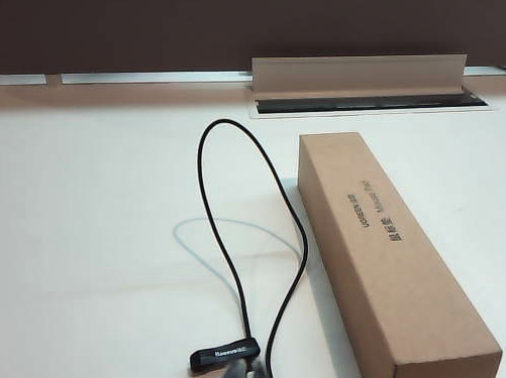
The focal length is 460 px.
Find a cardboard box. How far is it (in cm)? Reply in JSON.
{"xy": [428, 355], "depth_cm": 25.7}
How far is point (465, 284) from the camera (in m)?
0.400
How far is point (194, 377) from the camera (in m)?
0.314
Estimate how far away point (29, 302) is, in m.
0.363
